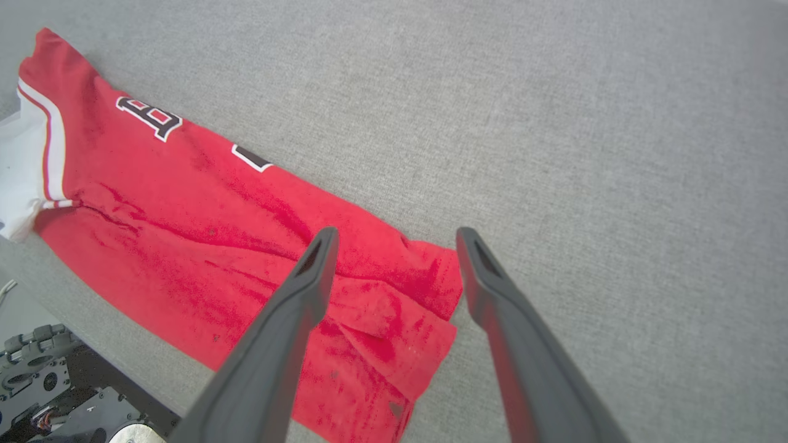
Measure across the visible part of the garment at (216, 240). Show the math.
True size ≈ 13.0 cm
Edges: (163, 338), (261, 159)
Size in the image = √((261 - 163)² + (338 - 159)²) = 204 px
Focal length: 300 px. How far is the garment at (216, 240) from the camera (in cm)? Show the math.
Depth = focal length · true size / size in the image = 300 · 13.0 / 204 = 19.1 cm
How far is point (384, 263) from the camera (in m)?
0.173
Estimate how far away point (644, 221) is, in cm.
17.8
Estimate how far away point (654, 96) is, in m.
0.206
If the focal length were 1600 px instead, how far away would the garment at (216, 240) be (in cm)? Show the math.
Depth = focal length · true size / size in the image = 1600 · 13.0 / 204 = 102.0 cm
